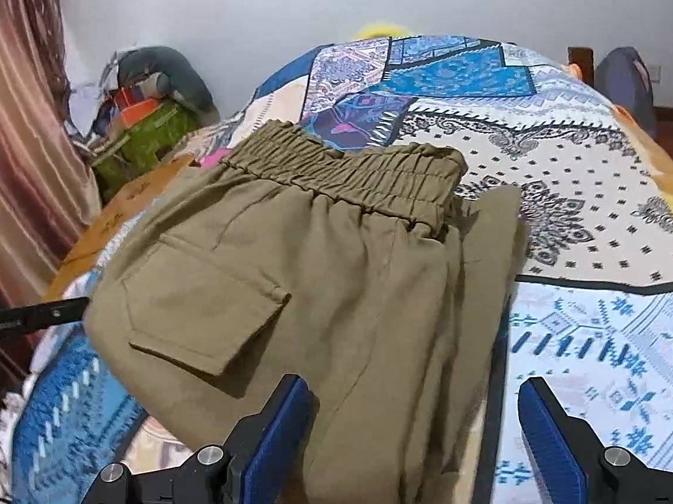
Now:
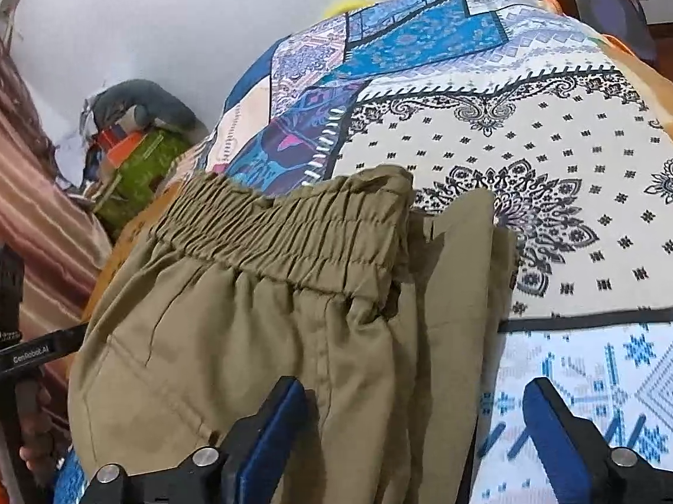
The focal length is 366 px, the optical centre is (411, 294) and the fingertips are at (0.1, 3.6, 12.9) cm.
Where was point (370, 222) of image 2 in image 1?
[435, 176]
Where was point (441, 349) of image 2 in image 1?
[475, 277]
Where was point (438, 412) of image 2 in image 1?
[472, 315]
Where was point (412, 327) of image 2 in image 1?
[456, 255]
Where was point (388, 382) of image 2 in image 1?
[442, 274]
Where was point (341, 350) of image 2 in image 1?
[404, 251]
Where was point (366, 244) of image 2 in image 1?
[431, 190]
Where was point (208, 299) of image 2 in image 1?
[288, 207]
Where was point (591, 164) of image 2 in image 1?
[593, 192]
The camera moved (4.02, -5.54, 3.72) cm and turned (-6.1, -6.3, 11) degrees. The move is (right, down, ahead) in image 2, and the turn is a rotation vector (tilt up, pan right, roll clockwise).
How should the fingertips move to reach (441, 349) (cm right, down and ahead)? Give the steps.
Match in image 1: (475, 277)
Lens distortion: small
With the camera's turn undone = (475, 277) rotated by (6.1, 6.3, -11) degrees = (510, 220)
Disparity in y = 220 − 349 = -129 px
Pixels from centre = 220 − 294 = -74 px
Depth = (focal length × move down − pixels from centre × move ahead) / disparity = (366 × (-5.54) − (-74) × 3.72) / (-129) = (-2027.64 − (-275.28)) / (-129) = -1752.36 / (-129) = 13.6 cm
Right of the camera = (x − centre x) × depth / focal length = (441 − 411) × 13.6 / 366 = 1.1 cm
Down from the camera = (y − centre y) × depth / focal length = (349 − 294) × 13.6 / 366 = 2.0 cm
From the fingertips = (right, down, depth) − fingertips = (1.1, 2.0, 13.6) − (0.1, 3.6, 12.9) = (1.0, -1.6, 0.7) cm
Between the fingers? maybe
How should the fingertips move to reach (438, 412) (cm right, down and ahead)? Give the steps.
Match in image 1: (472, 315)
Lens distortion: small
With the camera's turn undone = (472, 315) rotated by (6.1, 6.3, -11) degrees = (513, 260)
Disparity in y = 260 − 412 = -152 px
Pixels from centre = 260 − 294 = -34 px
Depth = (focal length × move down − pixels from centre × move ahead) / disparity = (366 × (-5.54) − (-34) × 3.72) / (-152) = (-2027.64 − (-126.48)) / (-152) = -1901.16 / (-152) = 12.5 cm
Right of the camera ≈ 0.9 cm
Down from the camera ≈ 4.2 cm
From the fingertips = (right, down, depth) − fingertips = (0.9, 4.2, 12.5) − (0.1, 3.6, 12.9) = (0.8, 0.6, -0.4) cm
Between the fingers? yes
